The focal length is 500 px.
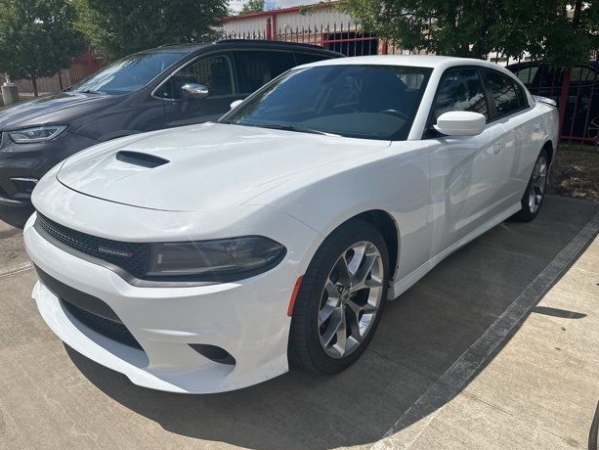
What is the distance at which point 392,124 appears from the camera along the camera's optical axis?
3066 millimetres

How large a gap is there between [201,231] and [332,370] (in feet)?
3.42

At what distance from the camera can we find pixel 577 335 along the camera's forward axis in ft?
9.83

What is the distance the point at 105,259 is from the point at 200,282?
1.57ft

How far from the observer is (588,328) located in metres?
3.07

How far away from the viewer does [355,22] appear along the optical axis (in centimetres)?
773

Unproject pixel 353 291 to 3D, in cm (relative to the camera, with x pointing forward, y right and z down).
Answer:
(257, 28, 34)

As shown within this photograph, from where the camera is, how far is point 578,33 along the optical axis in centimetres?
610

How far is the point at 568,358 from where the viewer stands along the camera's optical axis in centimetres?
276

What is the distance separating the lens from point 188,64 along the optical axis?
5.41 metres

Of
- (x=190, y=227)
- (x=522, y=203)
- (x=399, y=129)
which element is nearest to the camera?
(x=190, y=227)

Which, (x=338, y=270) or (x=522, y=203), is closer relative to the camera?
(x=338, y=270)

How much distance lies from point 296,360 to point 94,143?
129 inches

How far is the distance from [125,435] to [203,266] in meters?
0.87

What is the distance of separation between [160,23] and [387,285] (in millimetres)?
10287

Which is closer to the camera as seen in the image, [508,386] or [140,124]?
[508,386]

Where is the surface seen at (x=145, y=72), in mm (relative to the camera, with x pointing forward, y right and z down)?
(5462, -1694, -1668)

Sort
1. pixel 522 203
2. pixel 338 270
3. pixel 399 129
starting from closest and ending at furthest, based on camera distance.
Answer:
pixel 338 270, pixel 399 129, pixel 522 203

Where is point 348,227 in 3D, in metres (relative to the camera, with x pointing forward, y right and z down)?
(2.41, 0.24, 0.01)

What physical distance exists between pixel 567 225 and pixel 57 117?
504 cm

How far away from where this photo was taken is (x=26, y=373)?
2.63 metres

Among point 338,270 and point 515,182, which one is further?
point 515,182

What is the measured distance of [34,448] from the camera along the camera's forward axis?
2.14m
